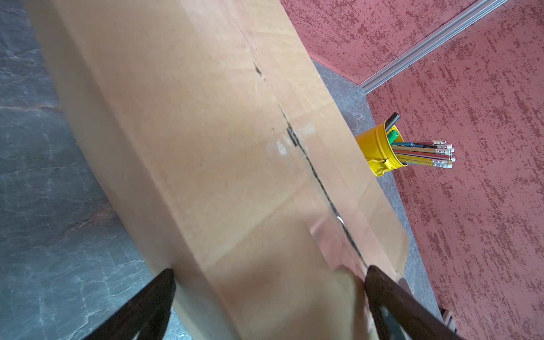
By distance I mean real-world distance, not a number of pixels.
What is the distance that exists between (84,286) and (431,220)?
0.789 metres

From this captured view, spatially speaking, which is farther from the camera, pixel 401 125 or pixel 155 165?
pixel 401 125

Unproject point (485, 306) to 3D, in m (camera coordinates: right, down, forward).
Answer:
(0.572, 0.340, 0.507)

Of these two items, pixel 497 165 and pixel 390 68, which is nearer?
pixel 497 165

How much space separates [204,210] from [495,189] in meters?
0.743

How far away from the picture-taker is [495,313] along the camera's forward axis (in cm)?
49.3

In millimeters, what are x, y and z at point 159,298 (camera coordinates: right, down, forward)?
(-47, 52, 82)

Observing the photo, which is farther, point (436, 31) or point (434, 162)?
point (436, 31)

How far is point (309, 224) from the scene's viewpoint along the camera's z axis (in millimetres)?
97

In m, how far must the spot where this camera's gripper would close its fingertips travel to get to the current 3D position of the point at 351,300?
0.043

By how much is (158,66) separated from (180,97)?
14mm

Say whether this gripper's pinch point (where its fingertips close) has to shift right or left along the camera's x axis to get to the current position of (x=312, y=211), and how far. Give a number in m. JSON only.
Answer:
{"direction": "right", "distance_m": 0.023}

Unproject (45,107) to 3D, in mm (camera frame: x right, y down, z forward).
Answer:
(-200, -51, 170)

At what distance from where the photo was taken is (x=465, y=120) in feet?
1.774

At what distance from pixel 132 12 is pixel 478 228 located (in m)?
0.790

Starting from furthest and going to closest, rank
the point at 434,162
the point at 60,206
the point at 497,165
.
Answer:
the point at 497,165
the point at 434,162
the point at 60,206

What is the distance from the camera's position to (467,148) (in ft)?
1.758

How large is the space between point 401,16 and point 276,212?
2.167 ft

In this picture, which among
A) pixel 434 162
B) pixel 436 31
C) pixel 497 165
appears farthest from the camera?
pixel 436 31

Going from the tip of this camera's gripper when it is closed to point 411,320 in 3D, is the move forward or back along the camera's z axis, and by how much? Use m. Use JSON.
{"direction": "back", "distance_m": 0.029}

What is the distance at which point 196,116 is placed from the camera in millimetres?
81

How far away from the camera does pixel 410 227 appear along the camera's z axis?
57.6 centimetres

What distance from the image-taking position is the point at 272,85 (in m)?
0.116

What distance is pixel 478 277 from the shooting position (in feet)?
1.692

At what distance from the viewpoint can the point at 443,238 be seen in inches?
22.55

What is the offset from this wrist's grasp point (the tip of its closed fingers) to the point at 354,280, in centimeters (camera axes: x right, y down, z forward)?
(4.5, 0.4, 0.7)

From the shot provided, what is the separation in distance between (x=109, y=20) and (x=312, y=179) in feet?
0.359
